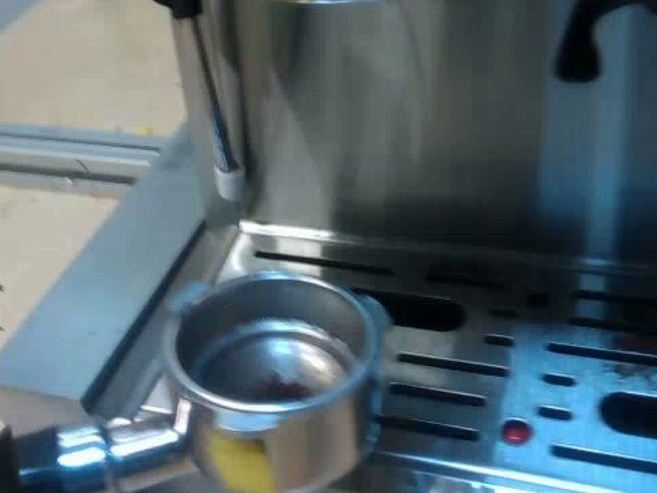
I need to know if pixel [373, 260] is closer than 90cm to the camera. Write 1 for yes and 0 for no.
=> 1
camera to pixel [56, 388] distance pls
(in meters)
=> 0.338m
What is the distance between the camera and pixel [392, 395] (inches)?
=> 12.1in
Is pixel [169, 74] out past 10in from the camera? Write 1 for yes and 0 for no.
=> 1
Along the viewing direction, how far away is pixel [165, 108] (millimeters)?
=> 609mm
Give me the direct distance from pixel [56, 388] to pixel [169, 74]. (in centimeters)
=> 36.6cm
